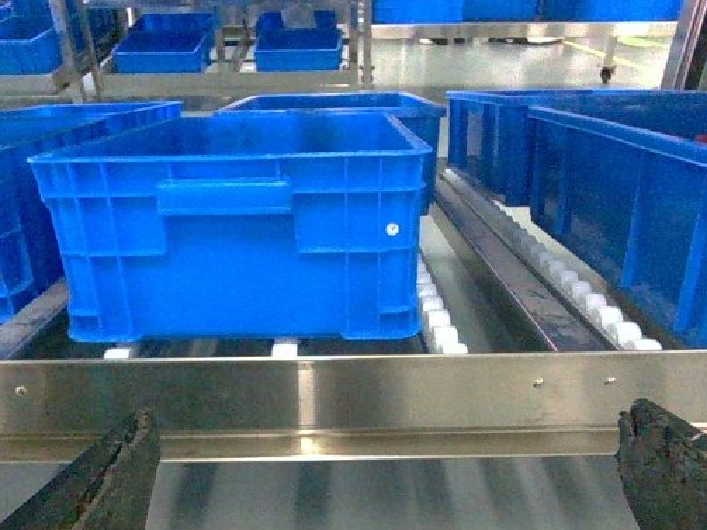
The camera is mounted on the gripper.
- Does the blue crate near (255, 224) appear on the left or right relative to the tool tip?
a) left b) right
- a
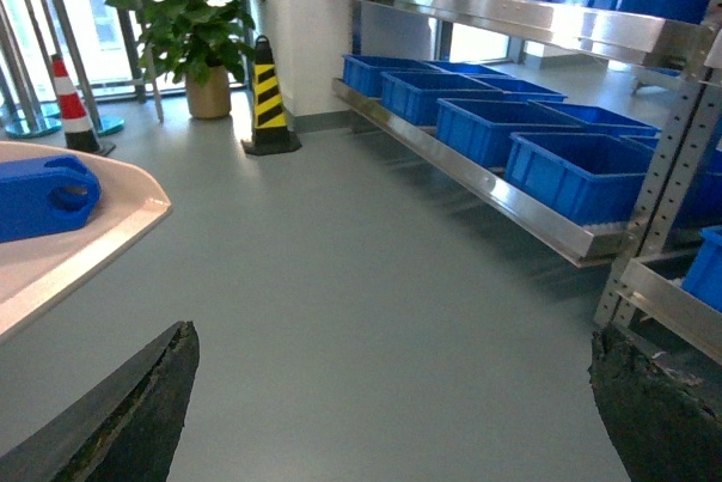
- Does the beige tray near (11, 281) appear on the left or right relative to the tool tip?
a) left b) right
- a
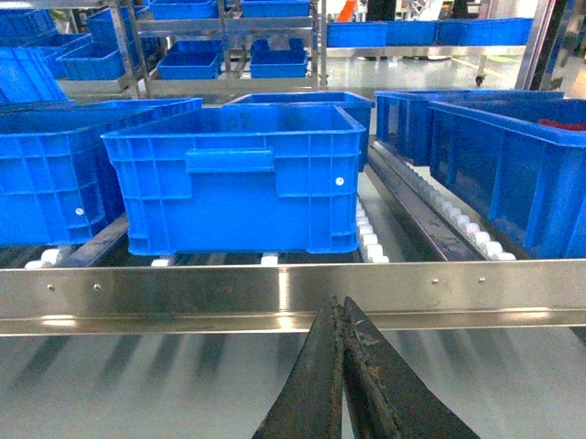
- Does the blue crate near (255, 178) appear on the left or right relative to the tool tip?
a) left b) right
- a
